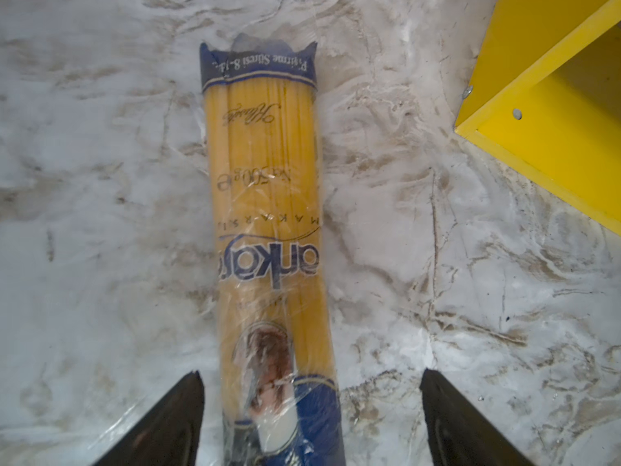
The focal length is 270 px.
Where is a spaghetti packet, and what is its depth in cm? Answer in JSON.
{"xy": [280, 393], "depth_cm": 14.0}
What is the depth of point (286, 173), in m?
0.157
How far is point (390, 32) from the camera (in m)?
0.233
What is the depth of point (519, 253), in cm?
22.0
